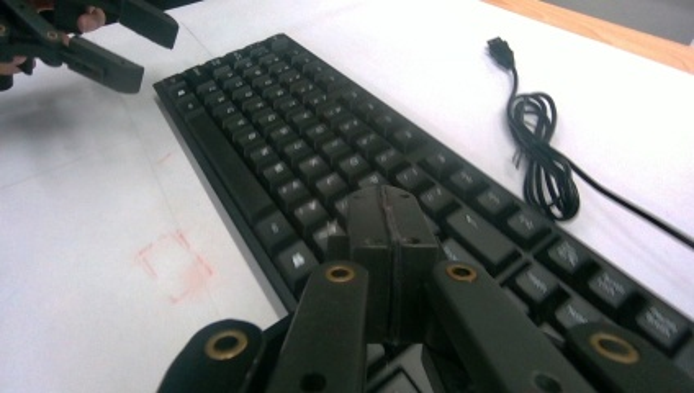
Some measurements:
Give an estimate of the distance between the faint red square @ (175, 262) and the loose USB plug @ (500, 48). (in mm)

308 millimetres.

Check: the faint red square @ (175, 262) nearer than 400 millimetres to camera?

Yes.

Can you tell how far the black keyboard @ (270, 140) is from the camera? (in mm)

230 millimetres.

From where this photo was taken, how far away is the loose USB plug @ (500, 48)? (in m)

0.31 metres.

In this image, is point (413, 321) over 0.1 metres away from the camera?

No.

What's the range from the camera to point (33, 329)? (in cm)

17 centimetres.

